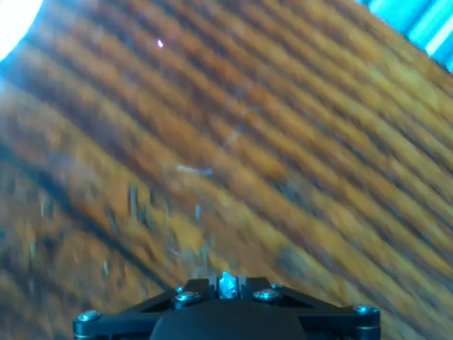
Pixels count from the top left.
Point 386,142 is 0.0cm above the tabletop.
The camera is 34.8cm above the tabletop.
